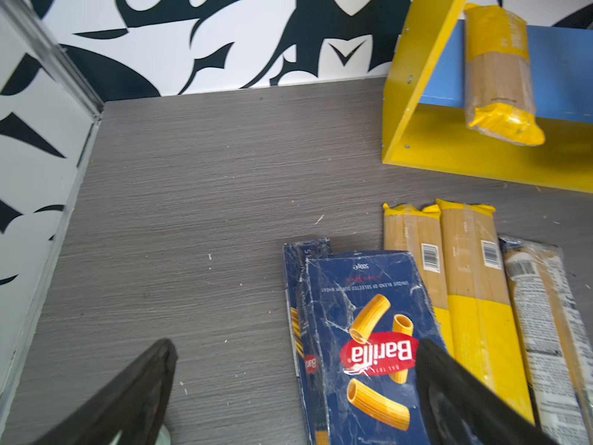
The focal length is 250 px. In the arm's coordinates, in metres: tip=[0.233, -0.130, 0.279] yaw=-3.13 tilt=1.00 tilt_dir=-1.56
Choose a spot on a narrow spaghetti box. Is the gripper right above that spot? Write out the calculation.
Narrow spaghetti box: at (310, 249)
Where the gripper would land: (291, 366)
Offset right in the image ≈ 0.031 m
Offset up in the image ≈ 0.141 m
Image right, in the arm's axes = (cos(yaw), sin(yaw)) = (cos(-3.13), sin(-3.13)) = (-1.000, -0.012)
Image up, in the arm's axes = (-sin(yaw), cos(yaw)) = (0.012, -1.000)
Move = offset right × image right + offset up × image up = 0.031 × (-1.000, -0.012) + 0.141 × (0.012, -1.000) = (-0.029, -0.141) m
Target = tip + move = (0.233, -0.130) + (-0.029, -0.141) = (0.204, -0.271) m
Distance to move = √((-0.029)² + (-0.141)²) = 0.144 m
Lined up (within 0.02 m)? 0.144 ≥ 0.02, so no
